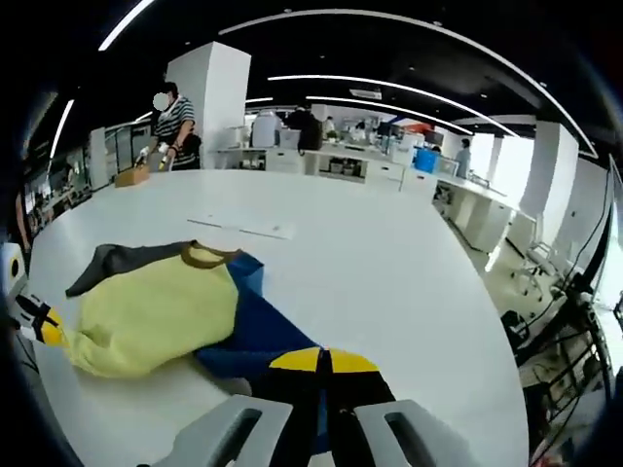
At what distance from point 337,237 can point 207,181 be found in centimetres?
70.2

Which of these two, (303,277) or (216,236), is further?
(216,236)

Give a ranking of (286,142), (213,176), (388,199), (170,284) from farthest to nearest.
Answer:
(286,142), (213,176), (388,199), (170,284)

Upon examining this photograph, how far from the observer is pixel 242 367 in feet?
0.55

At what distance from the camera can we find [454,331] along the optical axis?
234 mm

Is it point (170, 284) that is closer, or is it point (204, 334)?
point (204, 334)

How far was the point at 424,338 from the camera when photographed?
229 millimetres

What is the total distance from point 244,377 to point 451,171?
11.188ft

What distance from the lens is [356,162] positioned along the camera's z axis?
14.137 feet

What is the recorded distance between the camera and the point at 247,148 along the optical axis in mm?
2237

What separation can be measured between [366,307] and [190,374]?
0.811 ft

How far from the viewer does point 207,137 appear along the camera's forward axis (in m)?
2.22

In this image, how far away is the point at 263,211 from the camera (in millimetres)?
539

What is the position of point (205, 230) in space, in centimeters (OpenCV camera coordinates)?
(-26.8, -5.1, 43.4)

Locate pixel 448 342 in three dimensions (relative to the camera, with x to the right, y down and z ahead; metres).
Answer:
(0.171, 0.122, 0.217)

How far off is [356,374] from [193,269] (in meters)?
0.33

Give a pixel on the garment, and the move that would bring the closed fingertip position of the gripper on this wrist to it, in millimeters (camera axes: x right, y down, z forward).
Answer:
(156,311), offset (-225, 23, 72)

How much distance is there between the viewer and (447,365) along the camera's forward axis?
7.30 inches
